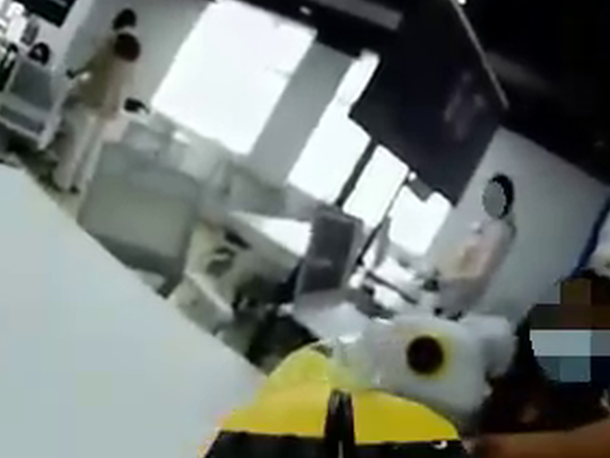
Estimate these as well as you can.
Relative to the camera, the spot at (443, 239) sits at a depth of 4.11 meters.
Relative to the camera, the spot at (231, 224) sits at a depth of 2.36 meters.
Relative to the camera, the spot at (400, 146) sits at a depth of 0.91 meters.
